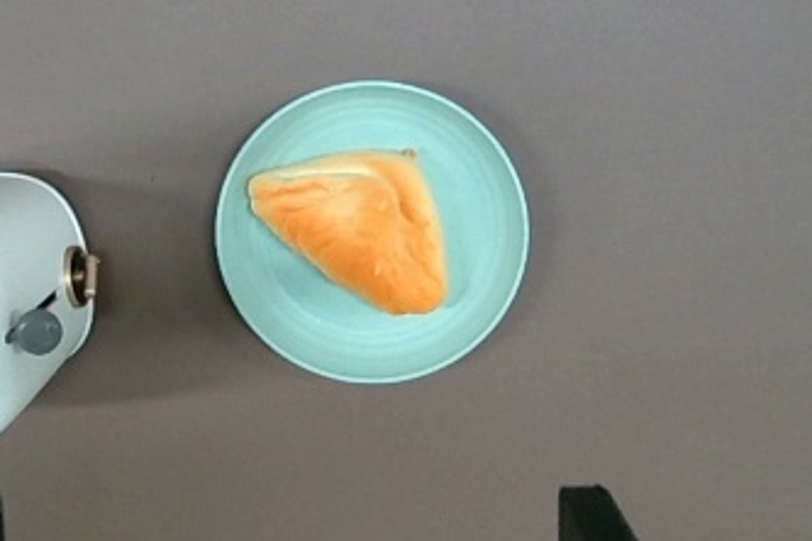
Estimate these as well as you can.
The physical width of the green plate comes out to 20.1 centimeters.
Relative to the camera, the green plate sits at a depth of 62.5 centimeters.
